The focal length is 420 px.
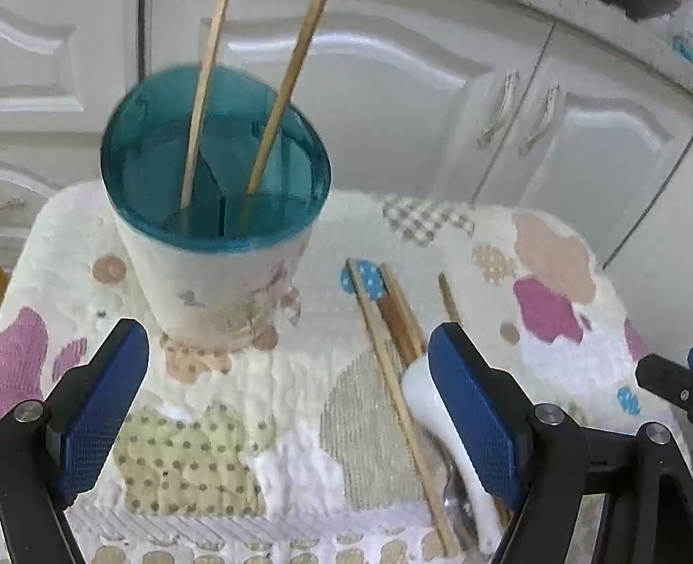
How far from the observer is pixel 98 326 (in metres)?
0.246

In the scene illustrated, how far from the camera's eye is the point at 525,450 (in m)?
0.074

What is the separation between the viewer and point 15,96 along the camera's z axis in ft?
1.013

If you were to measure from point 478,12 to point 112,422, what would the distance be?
454 mm

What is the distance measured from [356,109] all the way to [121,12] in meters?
0.265

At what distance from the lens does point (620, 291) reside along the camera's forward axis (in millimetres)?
775

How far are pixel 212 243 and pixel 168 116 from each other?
102 mm

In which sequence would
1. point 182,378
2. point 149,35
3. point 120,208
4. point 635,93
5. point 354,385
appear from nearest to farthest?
point 120,208, point 182,378, point 354,385, point 149,35, point 635,93

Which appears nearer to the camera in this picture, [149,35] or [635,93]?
[149,35]

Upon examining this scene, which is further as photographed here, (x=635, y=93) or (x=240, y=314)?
(x=635, y=93)

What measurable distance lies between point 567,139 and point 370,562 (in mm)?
554

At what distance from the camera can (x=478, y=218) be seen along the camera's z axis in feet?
1.401

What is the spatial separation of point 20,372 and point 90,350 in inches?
2.05

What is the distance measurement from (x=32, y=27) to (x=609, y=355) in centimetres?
63.7

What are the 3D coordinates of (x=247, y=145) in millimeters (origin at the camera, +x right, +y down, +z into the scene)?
(-61, -85, 248)

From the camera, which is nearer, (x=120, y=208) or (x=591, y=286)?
(x=120, y=208)

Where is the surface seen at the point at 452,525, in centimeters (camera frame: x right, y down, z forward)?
(7.0, 15.3, 22.8)

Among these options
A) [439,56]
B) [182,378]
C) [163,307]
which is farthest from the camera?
[439,56]

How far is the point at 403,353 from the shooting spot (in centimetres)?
29.8

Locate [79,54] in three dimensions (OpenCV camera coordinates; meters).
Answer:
(-0.249, -0.210, 0.298)

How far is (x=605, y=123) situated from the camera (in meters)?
0.503

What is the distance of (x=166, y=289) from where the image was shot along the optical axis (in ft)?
0.655

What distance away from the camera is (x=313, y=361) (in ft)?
0.919
